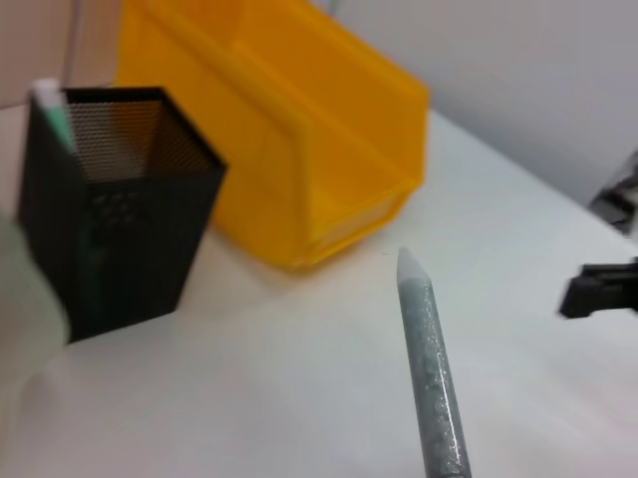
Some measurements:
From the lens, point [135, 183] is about 10.6 inches away.
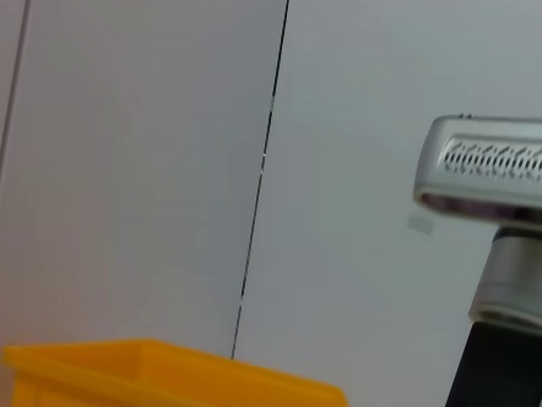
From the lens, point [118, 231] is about 25.8 inches away.
